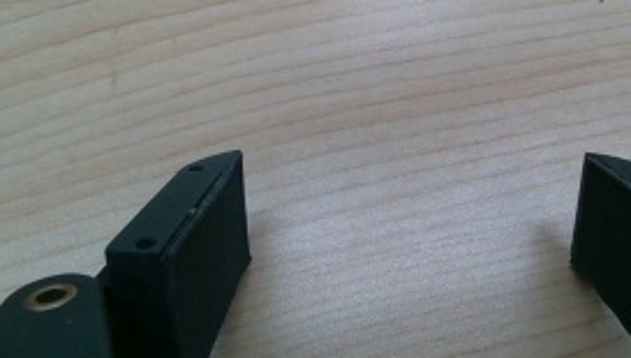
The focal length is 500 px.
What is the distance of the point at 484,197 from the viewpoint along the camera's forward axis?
0.361 feet

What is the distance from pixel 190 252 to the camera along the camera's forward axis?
0.071 metres

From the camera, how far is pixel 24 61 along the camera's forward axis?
0.140 m

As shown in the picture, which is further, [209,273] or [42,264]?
[42,264]

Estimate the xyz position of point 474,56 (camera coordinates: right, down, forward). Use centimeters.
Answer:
(4.2, -3.2, 12.8)

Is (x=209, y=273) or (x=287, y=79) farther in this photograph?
(x=287, y=79)

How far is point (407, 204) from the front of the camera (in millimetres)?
111

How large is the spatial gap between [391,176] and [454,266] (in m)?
0.025

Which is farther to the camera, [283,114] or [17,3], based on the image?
[17,3]

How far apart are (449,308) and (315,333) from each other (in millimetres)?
27

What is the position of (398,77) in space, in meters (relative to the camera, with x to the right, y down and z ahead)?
(0.022, -0.026, 0.127)

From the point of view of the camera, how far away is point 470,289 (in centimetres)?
10.1

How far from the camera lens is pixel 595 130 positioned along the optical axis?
11.5cm

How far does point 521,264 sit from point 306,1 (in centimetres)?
9.1

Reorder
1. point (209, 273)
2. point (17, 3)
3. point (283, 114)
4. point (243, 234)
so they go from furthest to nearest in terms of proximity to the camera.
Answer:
1. point (17, 3)
2. point (283, 114)
3. point (243, 234)
4. point (209, 273)

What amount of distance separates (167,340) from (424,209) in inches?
2.45

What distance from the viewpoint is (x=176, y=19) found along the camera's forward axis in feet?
0.467

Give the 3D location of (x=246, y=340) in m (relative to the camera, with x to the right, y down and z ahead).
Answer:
(-0.013, 0.032, 0.102)

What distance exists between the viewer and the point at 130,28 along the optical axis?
0.467 feet

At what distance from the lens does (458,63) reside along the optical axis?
12.7 centimetres

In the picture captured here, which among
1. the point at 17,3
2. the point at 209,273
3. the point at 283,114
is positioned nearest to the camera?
the point at 209,273

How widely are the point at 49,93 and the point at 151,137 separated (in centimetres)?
3.2
